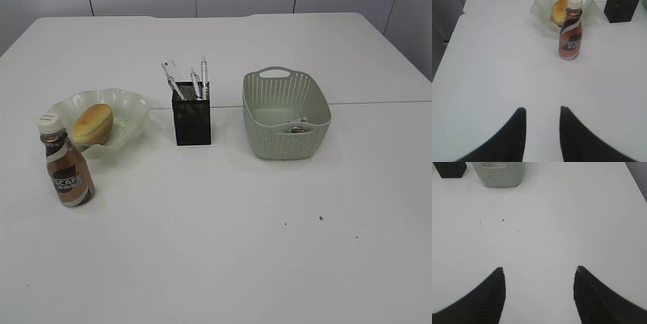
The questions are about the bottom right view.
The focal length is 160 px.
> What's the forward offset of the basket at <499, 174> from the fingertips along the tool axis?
Roughly 42.0 cm ahead of the tips.
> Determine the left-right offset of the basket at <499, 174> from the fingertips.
10.6 cm left, roughly.
